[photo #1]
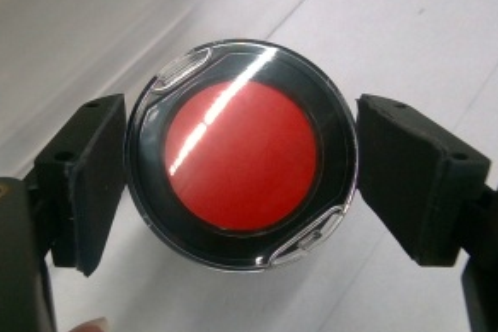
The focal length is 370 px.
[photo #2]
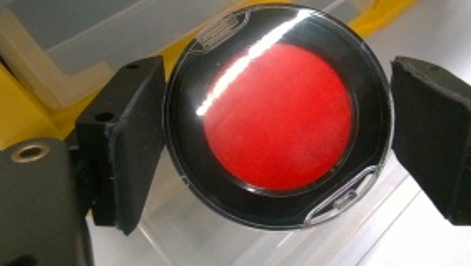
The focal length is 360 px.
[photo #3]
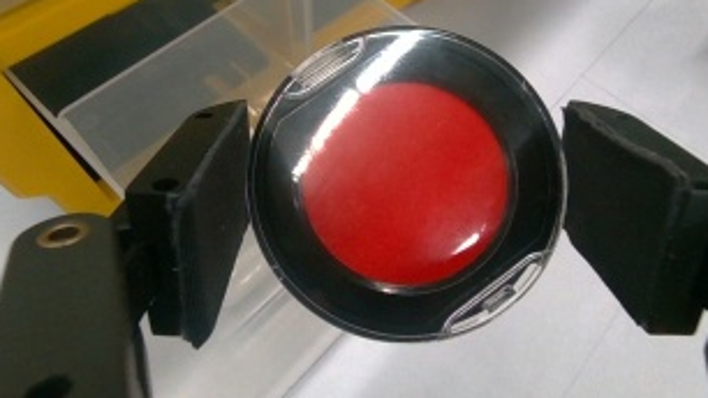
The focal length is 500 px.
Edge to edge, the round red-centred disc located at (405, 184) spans 3.7 centimeters.
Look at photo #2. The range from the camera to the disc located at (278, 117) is 8.9 centimeters.
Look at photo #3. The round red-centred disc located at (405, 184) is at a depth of 9.0 centimeters.
